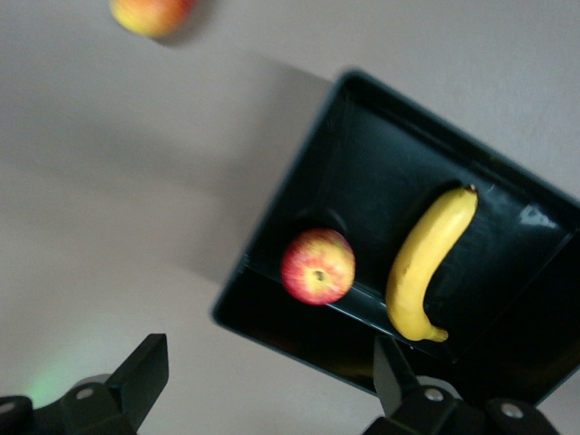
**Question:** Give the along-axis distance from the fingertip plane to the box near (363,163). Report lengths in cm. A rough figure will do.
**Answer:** 20 centimetres ahead.

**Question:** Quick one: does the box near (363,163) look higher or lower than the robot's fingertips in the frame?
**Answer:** The box near (363,163) is higher in the frame.

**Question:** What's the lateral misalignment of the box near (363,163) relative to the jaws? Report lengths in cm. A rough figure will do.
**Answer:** Around 8 centimetres right.

